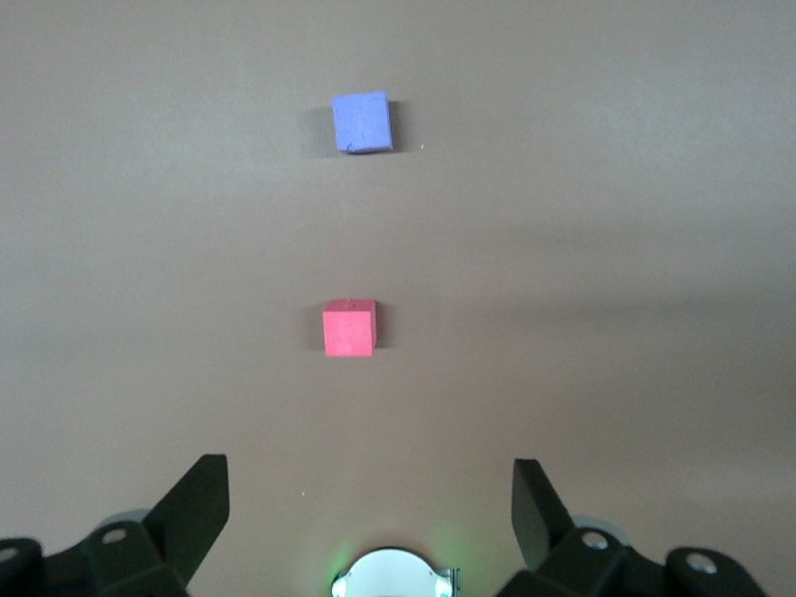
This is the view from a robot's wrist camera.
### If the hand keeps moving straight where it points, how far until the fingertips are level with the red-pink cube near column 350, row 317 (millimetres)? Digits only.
439

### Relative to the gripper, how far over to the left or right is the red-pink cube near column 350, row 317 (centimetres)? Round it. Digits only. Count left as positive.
+5

